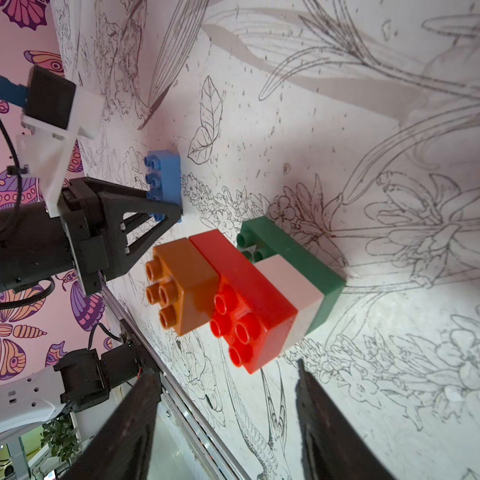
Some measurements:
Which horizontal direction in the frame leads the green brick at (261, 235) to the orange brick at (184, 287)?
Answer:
Left
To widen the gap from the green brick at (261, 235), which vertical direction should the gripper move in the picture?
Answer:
Down
